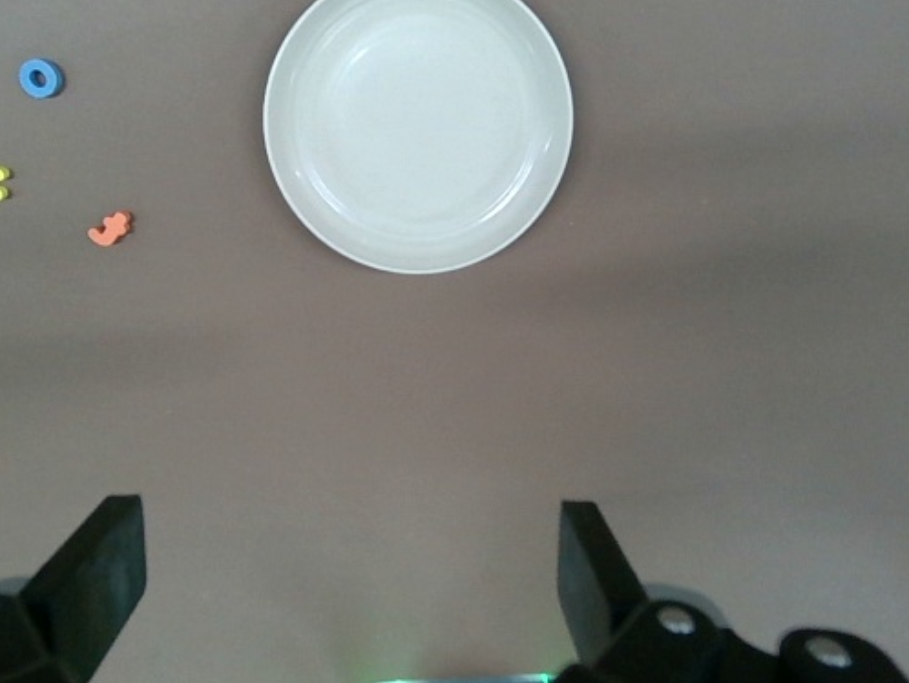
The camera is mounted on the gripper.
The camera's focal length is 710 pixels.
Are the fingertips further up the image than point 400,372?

No.

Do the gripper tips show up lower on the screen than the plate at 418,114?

Yes.

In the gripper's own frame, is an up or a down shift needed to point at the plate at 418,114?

Up.

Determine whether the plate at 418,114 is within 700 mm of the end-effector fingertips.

Yes.

